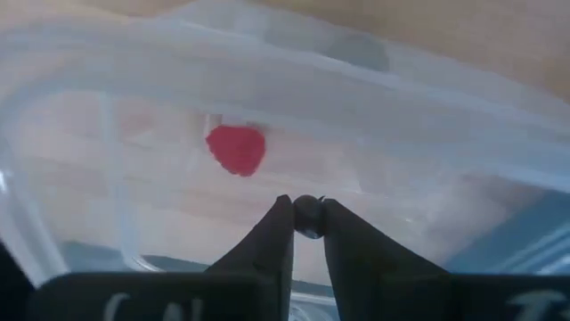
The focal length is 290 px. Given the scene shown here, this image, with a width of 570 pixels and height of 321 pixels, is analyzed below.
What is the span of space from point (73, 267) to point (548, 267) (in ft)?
1.220

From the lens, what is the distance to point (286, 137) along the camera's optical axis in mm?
150

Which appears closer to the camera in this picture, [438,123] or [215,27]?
[215,27]

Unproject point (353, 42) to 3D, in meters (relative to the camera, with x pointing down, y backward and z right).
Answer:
(-0.048, -0.116, 0.027)

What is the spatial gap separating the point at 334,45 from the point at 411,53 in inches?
1.25

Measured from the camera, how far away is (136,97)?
0.137 m

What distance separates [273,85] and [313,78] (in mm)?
18

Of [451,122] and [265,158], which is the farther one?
[265,158]

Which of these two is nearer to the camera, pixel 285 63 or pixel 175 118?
pixel 285 63

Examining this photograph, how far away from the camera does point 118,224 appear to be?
8.25 inches

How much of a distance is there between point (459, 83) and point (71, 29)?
0.541 feet

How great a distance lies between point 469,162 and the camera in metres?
0.156

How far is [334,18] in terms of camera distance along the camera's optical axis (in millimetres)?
110

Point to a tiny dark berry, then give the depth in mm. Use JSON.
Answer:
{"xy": [306, 217], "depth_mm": 104}

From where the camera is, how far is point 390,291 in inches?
2.03

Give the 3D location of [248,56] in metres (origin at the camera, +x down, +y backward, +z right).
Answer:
(-0.044, -0.122, -0.016)

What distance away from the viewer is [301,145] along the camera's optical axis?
15.3 cm

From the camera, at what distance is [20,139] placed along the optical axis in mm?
159
